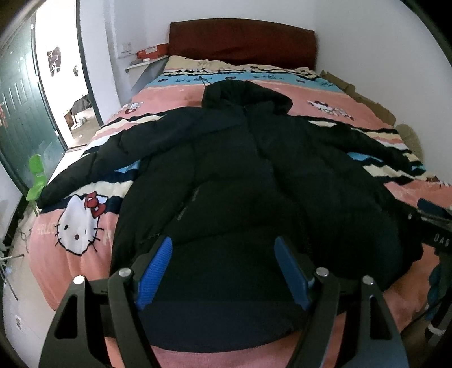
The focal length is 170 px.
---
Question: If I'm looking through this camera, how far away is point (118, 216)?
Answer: roughly 26.4 centimeters

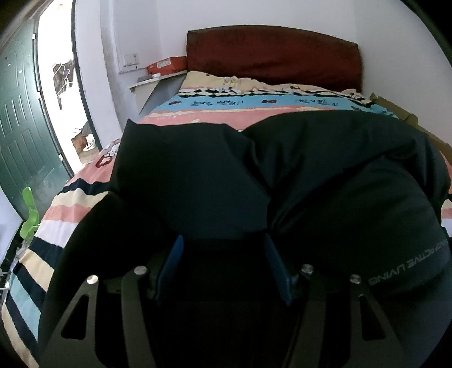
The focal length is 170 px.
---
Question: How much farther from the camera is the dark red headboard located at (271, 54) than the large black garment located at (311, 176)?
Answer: roughly 84.9 centimeters

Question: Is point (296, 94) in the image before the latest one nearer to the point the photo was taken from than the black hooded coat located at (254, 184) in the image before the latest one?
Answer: no

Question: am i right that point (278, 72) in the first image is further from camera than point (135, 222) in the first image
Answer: yes

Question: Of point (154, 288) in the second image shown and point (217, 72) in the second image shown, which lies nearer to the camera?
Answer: point (154, 288) in the second image shown

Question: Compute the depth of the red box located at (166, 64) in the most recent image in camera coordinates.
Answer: roughly 97.3 centimeters

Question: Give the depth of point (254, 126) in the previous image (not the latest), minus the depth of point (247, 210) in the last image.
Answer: 34.6 centimeters

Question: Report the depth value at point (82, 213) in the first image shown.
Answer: roughly 26.3 centimeters

